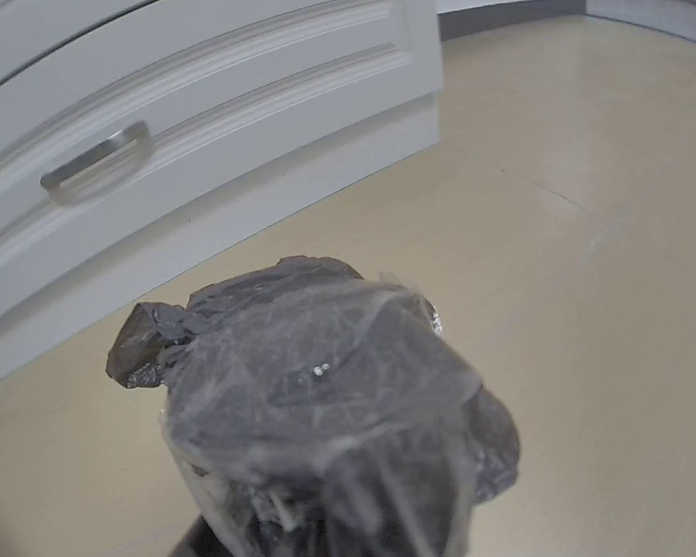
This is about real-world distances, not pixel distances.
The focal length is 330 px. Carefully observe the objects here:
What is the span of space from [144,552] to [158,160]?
0.320m

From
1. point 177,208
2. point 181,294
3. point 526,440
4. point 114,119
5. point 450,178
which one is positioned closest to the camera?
point 526,440

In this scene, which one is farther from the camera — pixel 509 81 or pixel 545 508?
pixel 509 81

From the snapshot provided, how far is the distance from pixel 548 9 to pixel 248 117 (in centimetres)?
163.8

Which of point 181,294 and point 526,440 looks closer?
point 526,440

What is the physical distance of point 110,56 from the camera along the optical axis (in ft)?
0.621

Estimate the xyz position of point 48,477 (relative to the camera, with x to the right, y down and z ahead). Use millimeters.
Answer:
(-259, 185, 198)

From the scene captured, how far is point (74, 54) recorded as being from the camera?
0.171 m

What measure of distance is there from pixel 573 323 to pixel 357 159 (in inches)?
11.42

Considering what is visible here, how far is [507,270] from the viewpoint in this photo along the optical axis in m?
0.287

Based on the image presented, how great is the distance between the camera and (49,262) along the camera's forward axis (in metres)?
0.249

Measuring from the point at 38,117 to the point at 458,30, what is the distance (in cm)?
122.5

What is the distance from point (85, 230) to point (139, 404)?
17.4 centimetres

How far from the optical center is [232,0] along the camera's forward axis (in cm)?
21.4

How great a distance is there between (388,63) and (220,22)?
0.189 meters

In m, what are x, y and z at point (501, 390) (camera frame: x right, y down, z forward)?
(0.106, 0.076, 0.217)

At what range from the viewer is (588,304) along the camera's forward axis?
0.248m

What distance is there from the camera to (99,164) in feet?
0.758

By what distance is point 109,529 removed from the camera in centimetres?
17.3

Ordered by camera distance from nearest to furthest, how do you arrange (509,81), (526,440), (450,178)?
1. (526,440)
2. (450,178)
3. (509,81)

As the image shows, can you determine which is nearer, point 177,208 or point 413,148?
point 177,208

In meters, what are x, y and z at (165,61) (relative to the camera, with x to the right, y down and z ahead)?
(-0.146, -0.181, 0.217)

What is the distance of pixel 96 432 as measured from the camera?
8.99 inches
